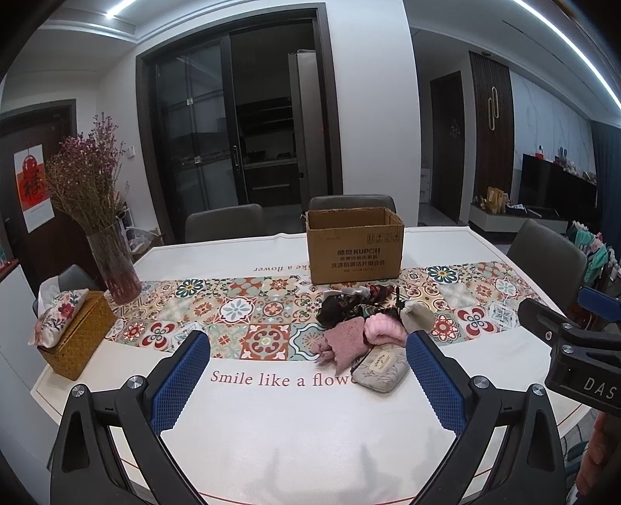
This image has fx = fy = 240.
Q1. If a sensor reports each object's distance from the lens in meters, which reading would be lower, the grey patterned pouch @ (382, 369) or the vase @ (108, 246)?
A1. The grey patterned pouch

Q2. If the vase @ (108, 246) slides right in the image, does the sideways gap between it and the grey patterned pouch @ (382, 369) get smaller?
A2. Yes

